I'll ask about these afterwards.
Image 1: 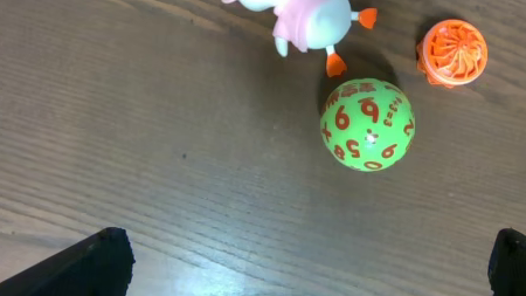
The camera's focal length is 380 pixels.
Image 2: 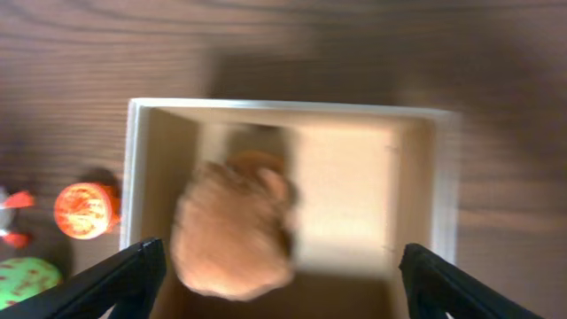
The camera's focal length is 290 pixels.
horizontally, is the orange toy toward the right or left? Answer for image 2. left
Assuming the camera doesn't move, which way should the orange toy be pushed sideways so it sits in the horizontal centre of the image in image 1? left
